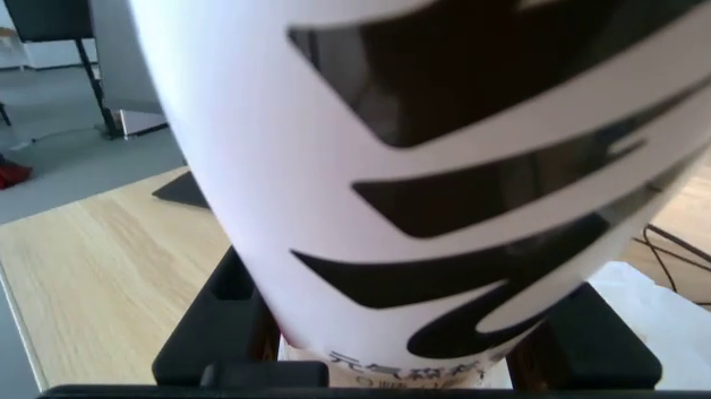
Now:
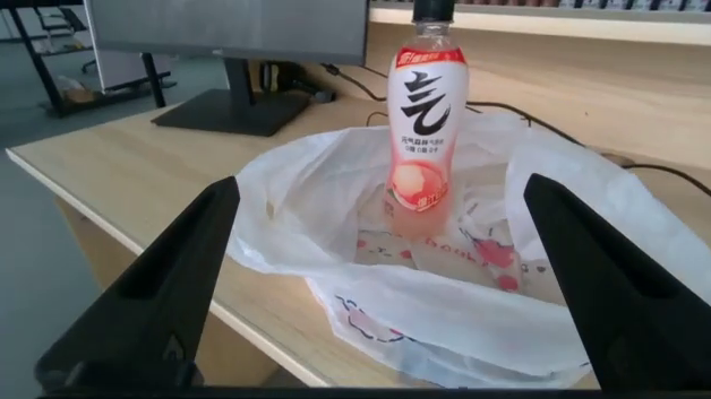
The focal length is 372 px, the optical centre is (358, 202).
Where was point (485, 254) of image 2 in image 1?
out of view
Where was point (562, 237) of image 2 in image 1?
on the gripper
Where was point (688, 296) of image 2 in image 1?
on the gripper
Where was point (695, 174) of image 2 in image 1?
out of view
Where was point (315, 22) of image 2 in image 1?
hidden
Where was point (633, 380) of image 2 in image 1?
on the gripper
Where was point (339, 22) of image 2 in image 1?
hidden
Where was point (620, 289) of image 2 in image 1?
on the gripper
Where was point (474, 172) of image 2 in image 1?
hidden
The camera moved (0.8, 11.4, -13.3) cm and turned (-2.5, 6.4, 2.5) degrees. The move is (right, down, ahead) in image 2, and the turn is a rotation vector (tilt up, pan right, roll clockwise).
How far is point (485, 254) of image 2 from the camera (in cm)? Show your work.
Same point in image 1: out of view, so can't triangulate
Estimated depth ≈ 33.1 cm
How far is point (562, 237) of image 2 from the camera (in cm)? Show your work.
Same point in image 1: it moves with the camera, so can't triangulate
Estimated depth ≈ 10.1 cm
